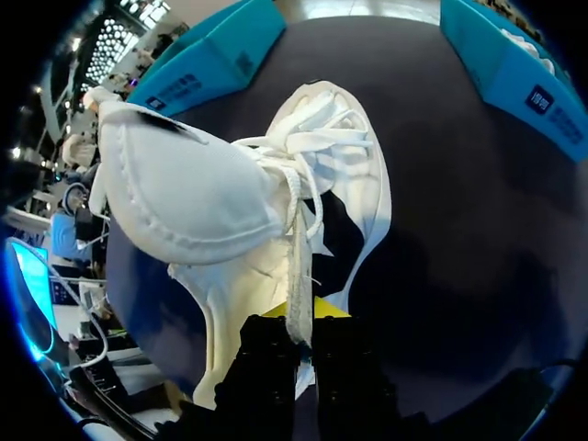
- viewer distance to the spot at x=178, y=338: 24.7 cm
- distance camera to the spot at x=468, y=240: 15.4 cm
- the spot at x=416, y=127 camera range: 18.7 cm
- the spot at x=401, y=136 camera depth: 19.1 cm
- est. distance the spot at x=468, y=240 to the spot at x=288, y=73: 36.2 cm
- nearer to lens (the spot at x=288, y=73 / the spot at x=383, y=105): the spot at x=383, y=105
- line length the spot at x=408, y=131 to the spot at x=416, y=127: 1.5 cm
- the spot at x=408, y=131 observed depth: 18.9 cm
